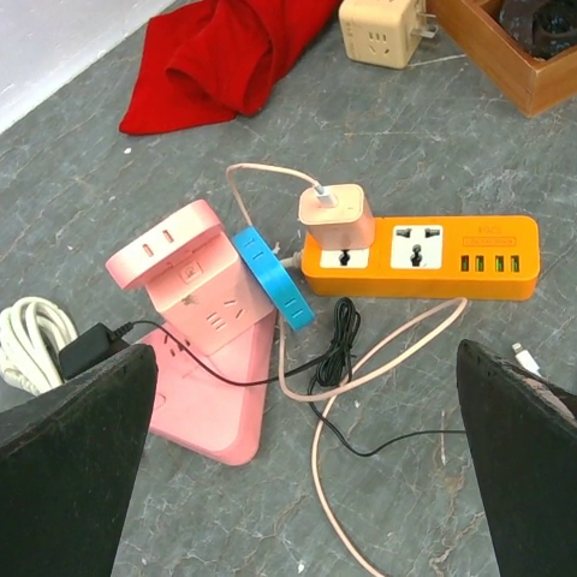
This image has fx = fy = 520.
Q1. How wide must the gripper open to fit around the orange socket strip at 439,257 in cm? Answer in a sentence.
A1. It's about 5.6 centimetres across.

Q2. Give me a length estimate for the orange socket strip at 439,257. I need it in cm. Answer in a sentence.
A2. I'd guess 15.8 centimetres.

Q3. Could you estimate how far the orange socket strip at 439,257 is from the camera in cm? Tell me briefly.
A3. 34.7 centimetres.

Q4. Could you estimate how far the plug at 339,225 is from the camera in cm? Tell me briefly.
A4. Maybe 33.1 centimetres.

Q5. From the plug at 339,225, how far is the orange socket strip at 439,257 in cm? Tell me briefly.
A5. About 7.2 centimetres, straight-line.

